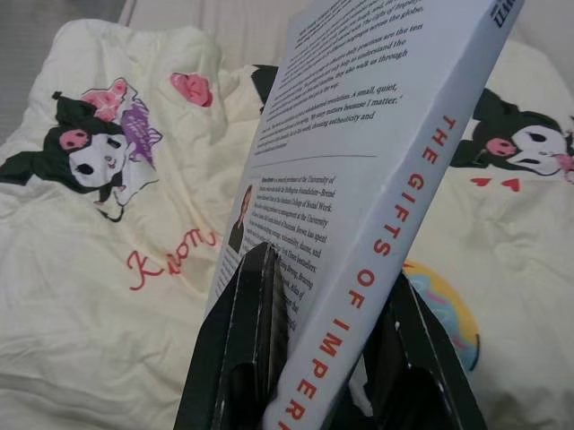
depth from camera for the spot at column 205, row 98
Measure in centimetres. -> Approx. 54.1 cm.
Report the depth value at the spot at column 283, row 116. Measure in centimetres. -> Approx. 17.9 cm.
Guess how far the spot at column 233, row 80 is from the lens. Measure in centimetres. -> Approx. 60.2 cm.
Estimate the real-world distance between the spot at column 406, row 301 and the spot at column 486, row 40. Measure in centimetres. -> Approx. 5.8 cm.
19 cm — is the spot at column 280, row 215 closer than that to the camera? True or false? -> True.
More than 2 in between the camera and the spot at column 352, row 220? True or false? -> True.
